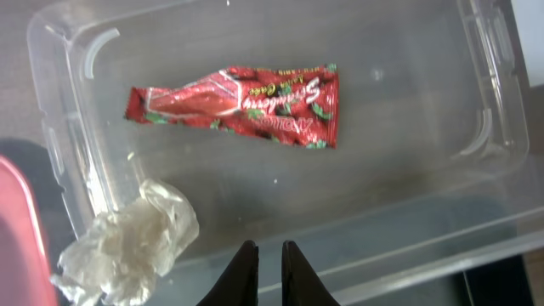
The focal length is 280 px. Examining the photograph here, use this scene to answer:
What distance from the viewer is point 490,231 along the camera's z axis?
200mm

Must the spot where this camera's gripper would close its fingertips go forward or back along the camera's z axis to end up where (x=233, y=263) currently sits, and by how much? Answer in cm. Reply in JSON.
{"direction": "back", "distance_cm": 2.1}

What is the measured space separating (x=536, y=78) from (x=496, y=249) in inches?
4.77

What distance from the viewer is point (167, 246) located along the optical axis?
0.15 metres

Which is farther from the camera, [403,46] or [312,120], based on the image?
[403,46]

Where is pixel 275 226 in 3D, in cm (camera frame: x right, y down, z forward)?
(0.5, 5.2, 19.3)

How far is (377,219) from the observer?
197mm

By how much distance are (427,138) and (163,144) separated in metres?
0.19

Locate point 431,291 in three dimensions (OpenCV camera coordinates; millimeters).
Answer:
(116, 99, 195)

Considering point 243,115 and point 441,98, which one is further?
point 441,98

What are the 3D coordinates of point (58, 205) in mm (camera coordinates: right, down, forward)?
(-142, 36, 183)

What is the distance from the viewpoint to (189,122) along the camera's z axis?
0.609ft

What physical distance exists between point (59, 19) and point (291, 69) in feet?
0.53

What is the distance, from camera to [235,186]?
0.19 meters

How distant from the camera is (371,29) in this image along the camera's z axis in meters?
0.20

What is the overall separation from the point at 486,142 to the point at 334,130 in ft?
0.39

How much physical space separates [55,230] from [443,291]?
0.891ft

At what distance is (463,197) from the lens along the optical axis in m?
0.20

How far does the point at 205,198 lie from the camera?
0.19 metres

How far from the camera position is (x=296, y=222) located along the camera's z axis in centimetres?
19.3

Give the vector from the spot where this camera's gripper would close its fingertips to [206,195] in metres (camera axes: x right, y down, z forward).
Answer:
(-0.043, -0.005, 0.096)

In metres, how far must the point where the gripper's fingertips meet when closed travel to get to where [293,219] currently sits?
0.10

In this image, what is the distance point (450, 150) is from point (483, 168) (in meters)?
0.03

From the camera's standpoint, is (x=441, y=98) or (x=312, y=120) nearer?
(x=312, y=120)

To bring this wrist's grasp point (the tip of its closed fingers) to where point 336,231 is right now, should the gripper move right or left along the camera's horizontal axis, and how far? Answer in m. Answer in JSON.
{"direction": "right", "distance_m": 0.048}
